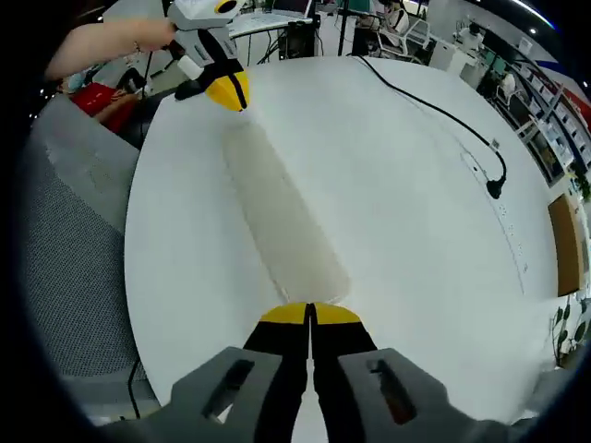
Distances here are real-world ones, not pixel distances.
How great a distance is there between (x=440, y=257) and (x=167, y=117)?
1.822 ft

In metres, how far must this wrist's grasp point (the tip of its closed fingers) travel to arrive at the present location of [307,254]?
0.068

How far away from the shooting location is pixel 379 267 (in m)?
0.187

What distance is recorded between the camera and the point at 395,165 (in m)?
0.245

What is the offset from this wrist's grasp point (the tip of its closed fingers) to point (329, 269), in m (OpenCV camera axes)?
(0.012, -0.003, 0.059)

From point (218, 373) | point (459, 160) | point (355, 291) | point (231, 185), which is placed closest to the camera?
point (218, 373)

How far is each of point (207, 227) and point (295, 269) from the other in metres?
0.111

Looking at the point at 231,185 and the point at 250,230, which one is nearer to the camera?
the point at 250,230

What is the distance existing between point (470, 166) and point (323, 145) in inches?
10.94

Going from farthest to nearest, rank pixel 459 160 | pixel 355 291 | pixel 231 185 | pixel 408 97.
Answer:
pixel 408 97 → pixel 459 160 → pixel 231 185 → pixel 355 291

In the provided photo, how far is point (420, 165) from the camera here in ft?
0.812

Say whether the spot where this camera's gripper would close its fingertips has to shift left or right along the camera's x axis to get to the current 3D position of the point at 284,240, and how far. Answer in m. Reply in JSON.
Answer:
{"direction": "left", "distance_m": 0.033}

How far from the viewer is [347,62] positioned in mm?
412

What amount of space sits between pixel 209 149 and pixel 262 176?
0.362 ft

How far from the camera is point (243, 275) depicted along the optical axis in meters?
0.183

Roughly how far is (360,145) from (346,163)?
44 millimetres

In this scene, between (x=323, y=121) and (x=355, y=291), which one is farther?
(x=323, y=121)

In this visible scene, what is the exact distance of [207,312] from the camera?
0.538 feet

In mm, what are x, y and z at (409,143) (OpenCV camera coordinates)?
(166, -116, 266)

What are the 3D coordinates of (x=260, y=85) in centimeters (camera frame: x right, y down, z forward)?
(-9.6, -27.9, 34.2)

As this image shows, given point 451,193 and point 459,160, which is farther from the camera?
point 459,160

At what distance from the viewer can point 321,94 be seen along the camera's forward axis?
31.9 centimetres

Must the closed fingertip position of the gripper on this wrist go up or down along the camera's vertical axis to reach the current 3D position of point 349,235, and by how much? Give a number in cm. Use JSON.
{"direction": "up", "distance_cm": 3.5}

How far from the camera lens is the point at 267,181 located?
0.754 ft

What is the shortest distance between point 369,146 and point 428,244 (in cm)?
15.6

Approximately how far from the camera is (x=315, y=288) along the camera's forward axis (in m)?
0.179

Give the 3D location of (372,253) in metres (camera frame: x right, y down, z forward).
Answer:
(0.070, 0.039, 0.194)
